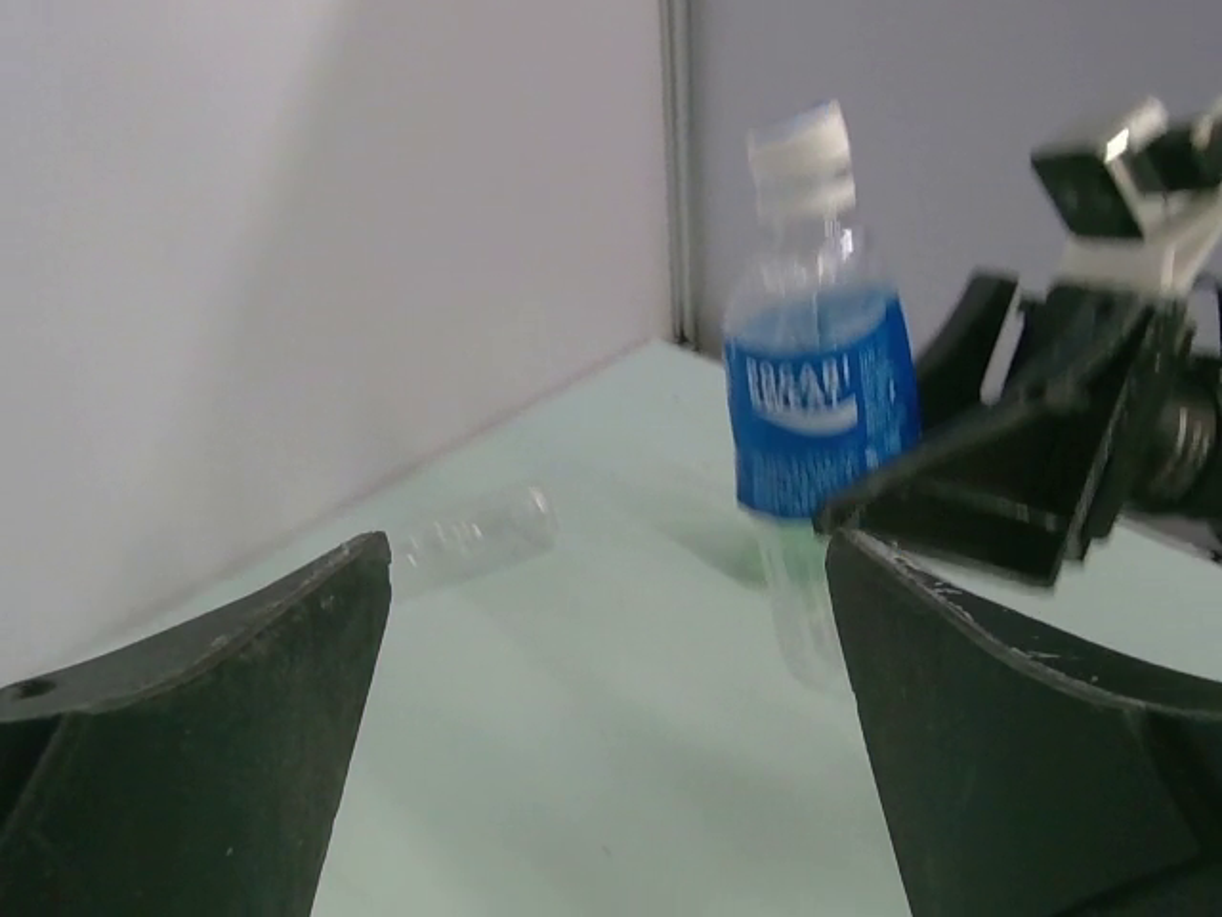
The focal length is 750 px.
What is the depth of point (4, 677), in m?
0.615
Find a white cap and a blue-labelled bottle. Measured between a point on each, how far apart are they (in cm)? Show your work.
White cap: pixel (799, 157), depth ≈ 22.5 cm
Blue-labelled bottle: pixel (821, 383), depth ≈ 23.9 cm
Gap across the image ≈ 6.8 cm
Depth gap = 23.9 - 22.5 = 1.4 cm
Straight-line distance = sqrt(gap across the image^2 + depth gap^2) = sqrt(6.8^2 + 1.4^2) = 6.9 cm
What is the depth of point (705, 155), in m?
0.909
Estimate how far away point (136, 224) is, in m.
0.557
